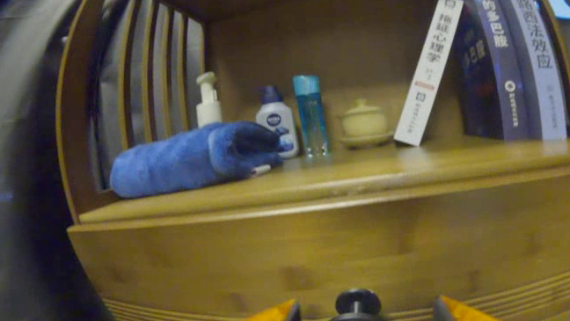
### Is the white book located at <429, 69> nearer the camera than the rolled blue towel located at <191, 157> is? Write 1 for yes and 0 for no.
0

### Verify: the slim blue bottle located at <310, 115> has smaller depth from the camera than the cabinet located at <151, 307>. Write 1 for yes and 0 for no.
0

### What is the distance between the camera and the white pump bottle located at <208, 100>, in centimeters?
about 46.3 cm

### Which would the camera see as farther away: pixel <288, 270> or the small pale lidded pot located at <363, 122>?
the small pale lidded pot located at <363, 122>

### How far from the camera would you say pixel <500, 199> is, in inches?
about 5.1 in

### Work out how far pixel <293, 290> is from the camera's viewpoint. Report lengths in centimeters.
about 16.3 cm

